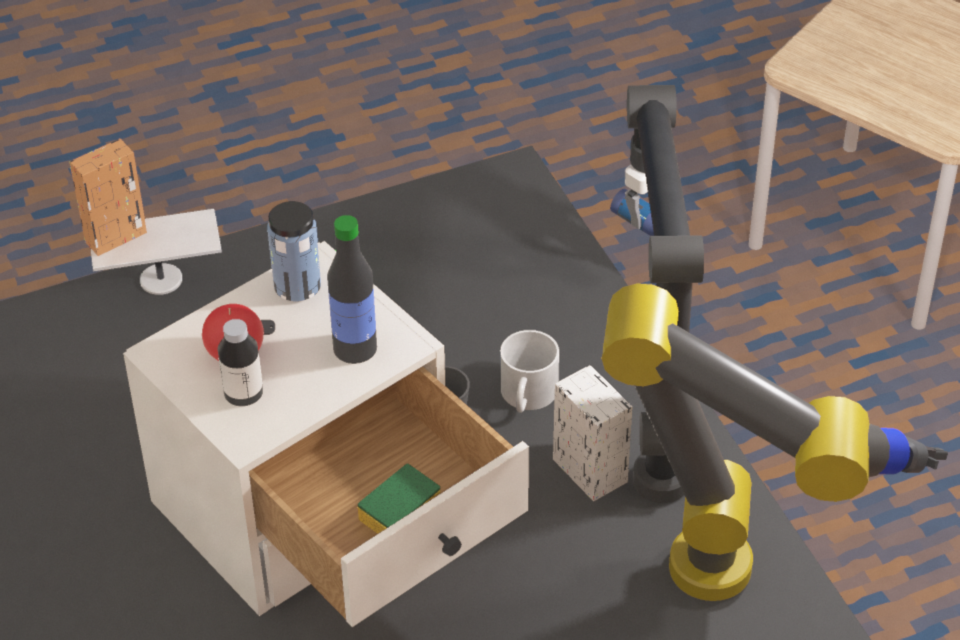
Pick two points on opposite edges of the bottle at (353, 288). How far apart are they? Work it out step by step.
Real size ~ 5.9 cm
Endpoints: (328, 291), (373, 287)
Size in the image = sqrt((373 - 328)**2 + (291 - 287)**2) = 45 px
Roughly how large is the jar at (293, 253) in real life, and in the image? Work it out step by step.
Real size ~ 14.4 cm
Endpoints: (288, 201), (299, 300)
Size in the image = sqrt((299 - 288)**2 + (300 - 201)**2) = 100 px
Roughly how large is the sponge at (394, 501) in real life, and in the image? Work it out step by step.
Real size ~ 10.5 cm
Endpoints: (366, 524), (426, 476)
Size in the image = sqrt((426 - 366)**2 + (524 - 476)**2) = 77 px
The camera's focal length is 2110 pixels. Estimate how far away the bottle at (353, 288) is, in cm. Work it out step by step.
Distance = focal length * real size / size in the image = 2110 * 5.9 / 45 = 276.6 cm
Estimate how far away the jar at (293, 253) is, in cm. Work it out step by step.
Distance = focal length * real size / size in the image = 2110 * 14.4 / 100 = 303.8 cm
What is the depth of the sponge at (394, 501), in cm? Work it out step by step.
Distance = focal length * real size / size in the image = 2110 * 10.5 / 77 = 287.7 cm
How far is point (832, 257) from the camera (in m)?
4.32
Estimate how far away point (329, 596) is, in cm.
274.4
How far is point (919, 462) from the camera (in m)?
2.67
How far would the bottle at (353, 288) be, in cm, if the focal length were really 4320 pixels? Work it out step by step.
Distance = focal length * real size / size in the image = 4320 * 5.9 / 45 = 566.4 cm
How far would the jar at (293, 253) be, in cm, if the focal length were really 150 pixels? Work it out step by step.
Distance = focal length * real size / size in the image = 150 * 14.4 / 100 = 21.6 cm
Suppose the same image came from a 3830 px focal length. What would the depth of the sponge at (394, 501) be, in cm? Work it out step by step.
Distance = focal length * real size / size in the image = 3830 * 10.5 / 77 = 522.3 cm
